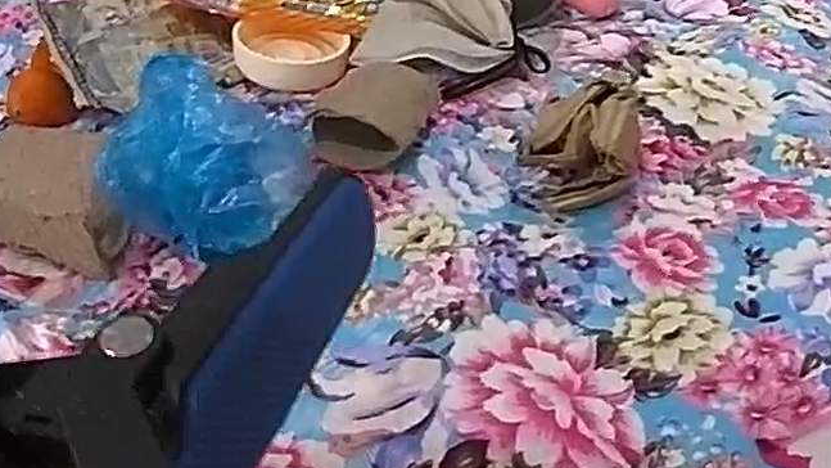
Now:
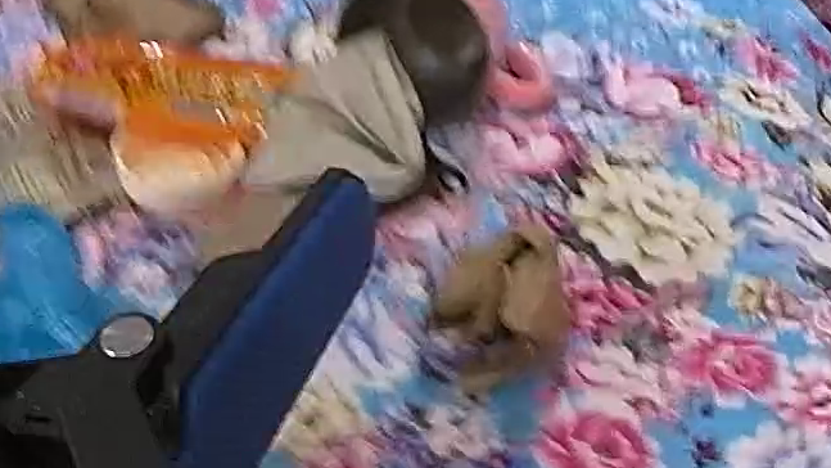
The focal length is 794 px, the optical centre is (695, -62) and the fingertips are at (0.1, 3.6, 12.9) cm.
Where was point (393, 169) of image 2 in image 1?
[486, 49]
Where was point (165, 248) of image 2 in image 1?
[279, 115]
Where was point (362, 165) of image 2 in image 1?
[455, 52]
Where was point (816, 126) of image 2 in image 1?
out of view
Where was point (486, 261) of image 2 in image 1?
[575, 102]
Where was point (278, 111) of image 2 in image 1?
[381, 8]
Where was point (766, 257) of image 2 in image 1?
[804, 123]
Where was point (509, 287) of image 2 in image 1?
[596, 118]
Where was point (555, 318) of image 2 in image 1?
[634, 148]
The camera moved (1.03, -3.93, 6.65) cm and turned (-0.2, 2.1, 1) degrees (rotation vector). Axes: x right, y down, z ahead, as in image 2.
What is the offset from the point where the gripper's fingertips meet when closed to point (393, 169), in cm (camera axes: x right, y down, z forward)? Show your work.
Same point in image 1: (486, 49)
Lens distortion: too large to triangulate
Estimated depth ~ 29.1 cm
Right of the camera ~ -12.0 cm
Down from the camera ~ 9.2 cm
From the fingertips = (right, down, depth) - fingertips = (-12.0, 9.2, 29.1) - (0.1, 3.6, 12.9) = (-12.1, 5.6, 16.2) cm
Between the fingers? no
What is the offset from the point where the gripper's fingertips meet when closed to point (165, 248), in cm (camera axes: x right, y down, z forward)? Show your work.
Same point in image 1: (279, 115)
Lens distortion: too large to triangulate
Estimated depth ~ 24.2 cm
Right of the camera ~ -20.8 cm
Down from the camera ~ 12.2 cm
From the fingertips = (right, down, depth) - fingertips = (-20.8, 12.2, 24.2) - (0.1, 3.6, 12.9) = (-20.9, 8.6, 11.3) cm
Between the fingers? no
